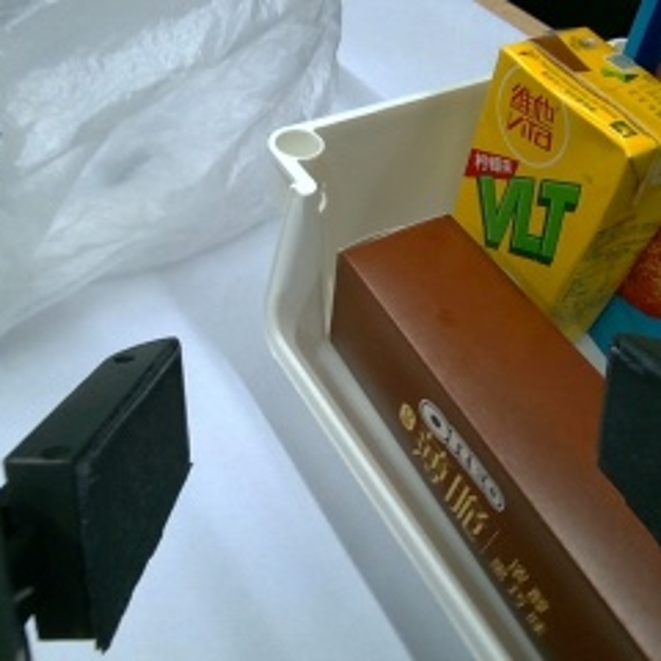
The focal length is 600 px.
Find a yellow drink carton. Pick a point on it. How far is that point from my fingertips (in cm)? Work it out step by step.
Where the fingertips would meet: at (390, 376), depth: about 11.2 cm
Yellow drink carton: at (557, 177), depth: about 19.9 cm
Ahead = object depth - fingertip depth = 19.9 - 11.2 = 8.7 cm
Right of the fingertips: about 6.3 cm
Down from the fingertips: about -6.0 cm
Straight-line distance = sqrt(ahead^2 + right^2 + down^2) = sqrt(8.7^2 + 6.3^2 + (-6.0)^2) = 12.3 cm
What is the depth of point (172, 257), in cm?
27.0
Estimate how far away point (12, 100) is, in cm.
19.0
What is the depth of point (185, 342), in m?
0.249
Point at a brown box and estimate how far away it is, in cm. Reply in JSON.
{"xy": [475, 455], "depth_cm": 17.5}
